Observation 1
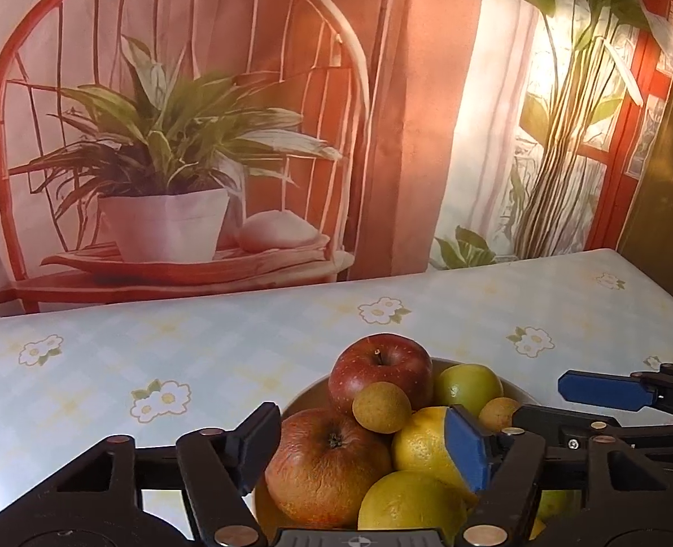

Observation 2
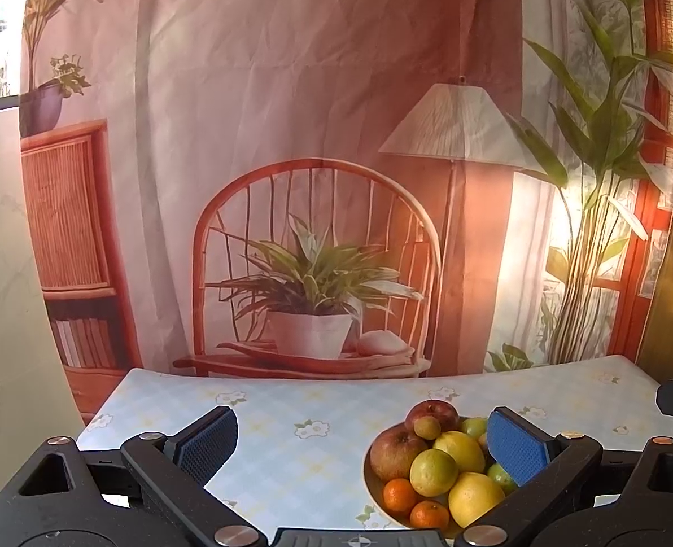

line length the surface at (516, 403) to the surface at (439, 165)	14.7 inches
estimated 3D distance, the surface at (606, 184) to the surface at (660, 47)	12.5 inches
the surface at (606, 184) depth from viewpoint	25.0 inches
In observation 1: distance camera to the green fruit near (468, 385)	9.1 inches
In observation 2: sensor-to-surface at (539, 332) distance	28.9 inches
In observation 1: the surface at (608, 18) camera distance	15.5 inches
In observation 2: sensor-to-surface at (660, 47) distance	20.9 inches
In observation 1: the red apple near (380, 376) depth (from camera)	8.6 inches
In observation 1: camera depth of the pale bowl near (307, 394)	9.7 inches
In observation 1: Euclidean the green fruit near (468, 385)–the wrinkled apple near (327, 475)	4.1 inches
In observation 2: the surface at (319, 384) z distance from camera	24.3 inches
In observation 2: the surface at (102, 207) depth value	24.1 inches
